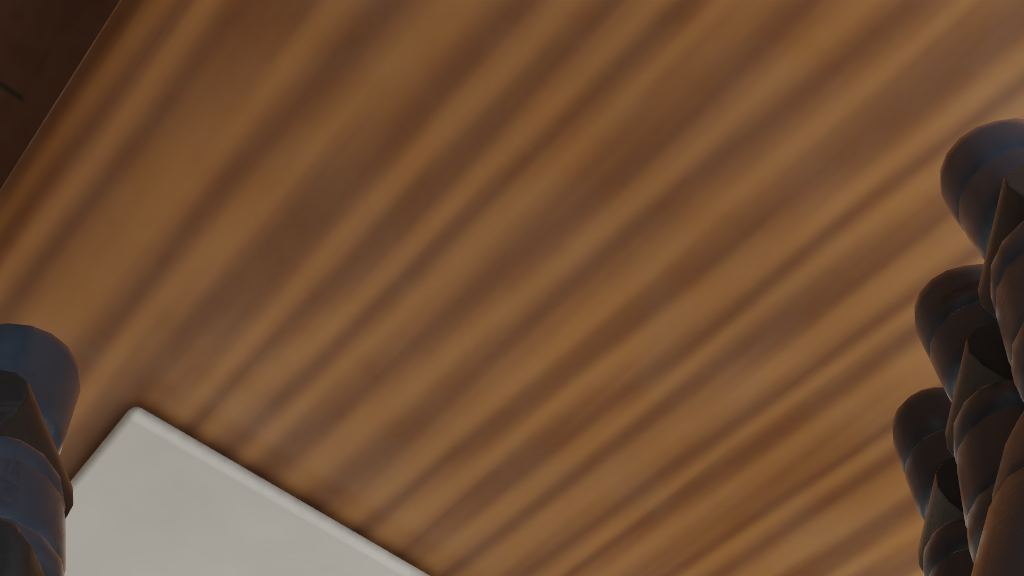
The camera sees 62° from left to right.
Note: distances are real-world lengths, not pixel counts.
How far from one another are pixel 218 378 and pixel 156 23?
0.146 metres

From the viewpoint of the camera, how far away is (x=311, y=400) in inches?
14.48

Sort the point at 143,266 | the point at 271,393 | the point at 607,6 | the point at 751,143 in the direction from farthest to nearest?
the point at 271,393
the point at 143,266
the point at 751,143
the point at 607,6

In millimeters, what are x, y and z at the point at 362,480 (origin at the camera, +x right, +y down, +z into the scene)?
(-68, 88, 390)

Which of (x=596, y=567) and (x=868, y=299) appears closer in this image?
(x=868, y=299)

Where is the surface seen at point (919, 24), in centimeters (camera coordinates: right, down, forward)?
(14.0, -9.1, 29.4)

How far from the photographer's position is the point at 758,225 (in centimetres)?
33.1

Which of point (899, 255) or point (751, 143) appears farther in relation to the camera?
point (899, 255)

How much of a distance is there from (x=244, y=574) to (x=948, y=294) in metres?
0.366

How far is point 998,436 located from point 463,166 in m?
0.239

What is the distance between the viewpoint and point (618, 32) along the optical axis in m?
0.294

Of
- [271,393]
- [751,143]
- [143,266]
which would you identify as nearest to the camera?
[751,143]

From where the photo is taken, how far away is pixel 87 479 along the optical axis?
377 mm

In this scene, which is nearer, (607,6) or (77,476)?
(607,6)

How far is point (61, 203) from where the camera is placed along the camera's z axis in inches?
12.64

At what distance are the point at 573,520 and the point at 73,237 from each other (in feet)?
0.815

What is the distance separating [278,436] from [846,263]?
0.250m

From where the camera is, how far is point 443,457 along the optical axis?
385mm

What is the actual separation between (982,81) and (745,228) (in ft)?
0.315

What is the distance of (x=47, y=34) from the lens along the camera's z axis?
3.446ft

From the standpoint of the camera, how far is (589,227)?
0.330 metres

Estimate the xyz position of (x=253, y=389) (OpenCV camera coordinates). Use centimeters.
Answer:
(-11.0, 4.3, 36.4)

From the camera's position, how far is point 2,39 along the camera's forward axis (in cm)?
105.2
